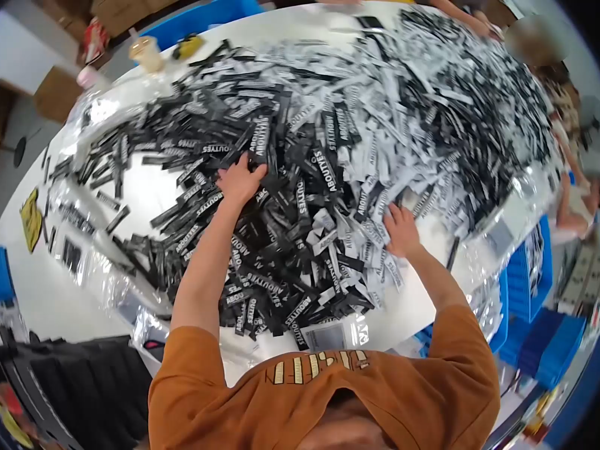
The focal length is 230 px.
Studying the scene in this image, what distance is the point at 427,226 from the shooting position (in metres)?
0.590

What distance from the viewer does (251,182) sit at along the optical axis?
0.441 meters

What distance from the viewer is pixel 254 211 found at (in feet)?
1.583

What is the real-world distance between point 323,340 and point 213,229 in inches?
15.37

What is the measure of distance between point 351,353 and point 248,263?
281mm

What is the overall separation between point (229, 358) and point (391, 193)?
1.919 ft

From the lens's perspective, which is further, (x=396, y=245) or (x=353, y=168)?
(x=396, y=245)

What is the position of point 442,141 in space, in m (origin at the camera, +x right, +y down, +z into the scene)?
(0.410, -0.237, 0.536)

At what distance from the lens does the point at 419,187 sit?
554mm

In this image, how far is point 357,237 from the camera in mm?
513

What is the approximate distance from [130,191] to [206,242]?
1.287 feet

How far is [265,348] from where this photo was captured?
522 mm

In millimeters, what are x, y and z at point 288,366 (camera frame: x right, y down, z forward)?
(-13, 200, 281)

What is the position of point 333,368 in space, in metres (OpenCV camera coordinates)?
(0.046, 0.180, 0.248)

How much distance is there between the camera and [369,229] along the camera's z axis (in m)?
0.512

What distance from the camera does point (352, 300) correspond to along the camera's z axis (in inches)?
21.01

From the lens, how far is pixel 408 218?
54.1cm

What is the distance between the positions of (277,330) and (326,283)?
0.517 feet

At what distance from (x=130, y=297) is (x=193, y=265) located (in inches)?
12.46
